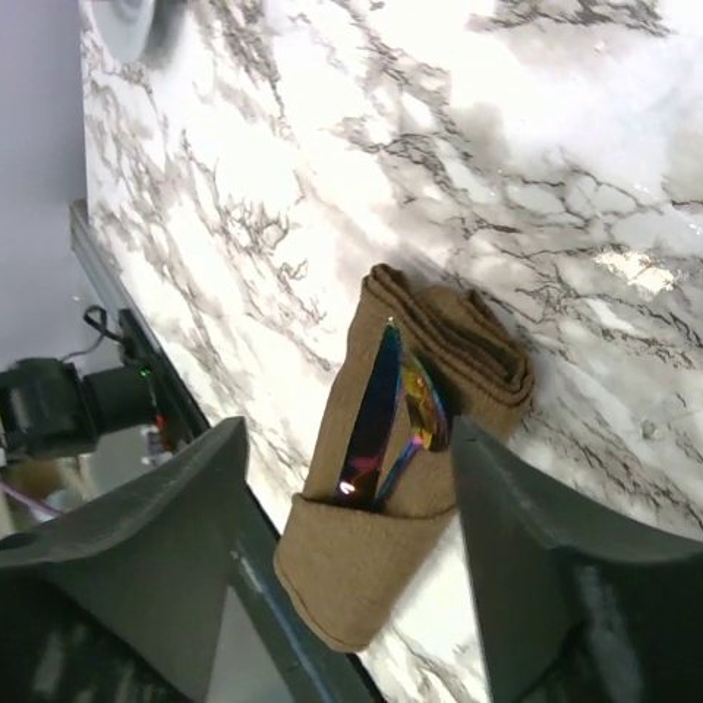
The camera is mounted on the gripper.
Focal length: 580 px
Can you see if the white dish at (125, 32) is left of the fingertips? Yep
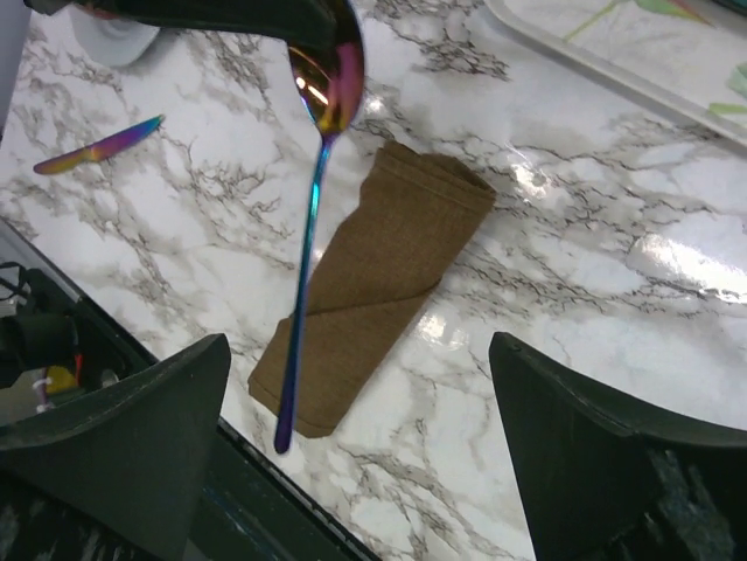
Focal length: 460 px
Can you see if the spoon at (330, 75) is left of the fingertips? Yep
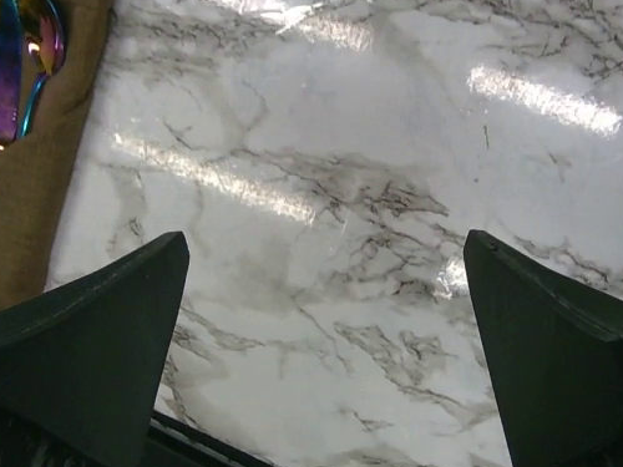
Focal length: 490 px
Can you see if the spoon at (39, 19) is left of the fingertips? Yep
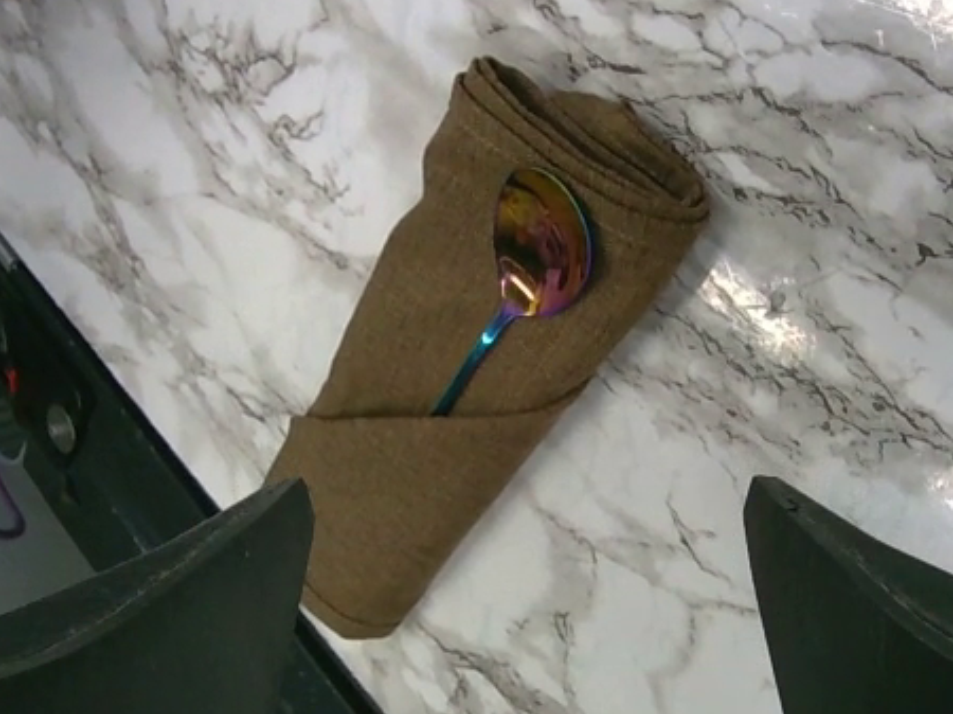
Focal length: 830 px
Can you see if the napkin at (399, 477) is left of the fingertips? Yep
